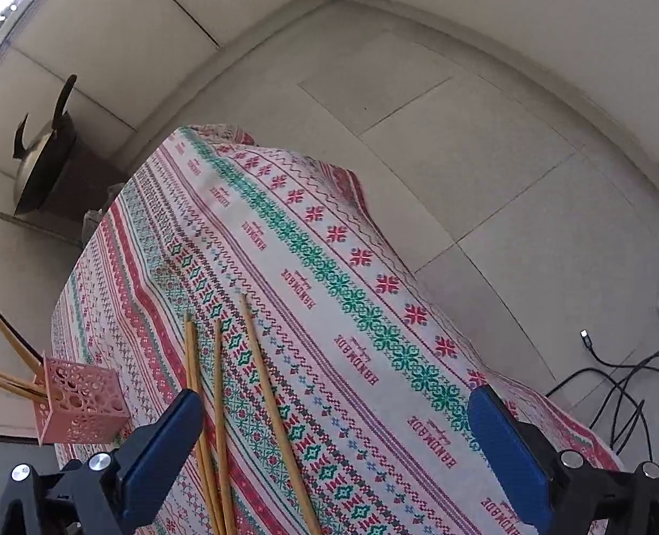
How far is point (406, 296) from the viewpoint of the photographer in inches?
8.50

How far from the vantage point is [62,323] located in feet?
1.424

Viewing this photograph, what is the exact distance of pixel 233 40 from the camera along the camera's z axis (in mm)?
900

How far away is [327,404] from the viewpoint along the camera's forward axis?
207 millimetres

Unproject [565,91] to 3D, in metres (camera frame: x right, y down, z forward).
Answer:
(0.421, -0.335, 0.419)

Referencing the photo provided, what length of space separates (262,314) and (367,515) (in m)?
0.169

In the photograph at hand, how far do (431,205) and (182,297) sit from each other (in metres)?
0.398

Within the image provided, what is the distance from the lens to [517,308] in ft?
1.339

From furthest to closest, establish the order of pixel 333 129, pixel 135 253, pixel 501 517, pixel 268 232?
1. pixel 333 129
2. pixel 135 253
3. pixel 268 232
4. pixel 501 517

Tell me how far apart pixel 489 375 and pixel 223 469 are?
0.215 metres

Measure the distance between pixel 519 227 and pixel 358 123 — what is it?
0.383m

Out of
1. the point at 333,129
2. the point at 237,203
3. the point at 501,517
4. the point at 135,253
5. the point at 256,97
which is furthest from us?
the point at 256,97

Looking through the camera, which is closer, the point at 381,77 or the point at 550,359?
the point at 550,359

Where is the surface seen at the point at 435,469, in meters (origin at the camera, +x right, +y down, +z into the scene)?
(0.064, 0.120, 0.163)

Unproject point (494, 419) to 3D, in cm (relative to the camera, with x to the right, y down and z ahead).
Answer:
(5.0, 4.5, 8.3)

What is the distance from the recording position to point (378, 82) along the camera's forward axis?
66.3 centimetres

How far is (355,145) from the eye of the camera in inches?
24.54

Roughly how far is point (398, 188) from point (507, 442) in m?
0.519

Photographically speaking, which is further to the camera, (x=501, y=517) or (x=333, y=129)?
(x=333, y=129)

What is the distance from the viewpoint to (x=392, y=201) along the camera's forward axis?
54.8 centimetres

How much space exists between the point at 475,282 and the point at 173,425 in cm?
44.9

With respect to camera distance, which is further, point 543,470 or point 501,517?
point 501,517

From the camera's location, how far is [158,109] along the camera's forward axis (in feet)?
3.142
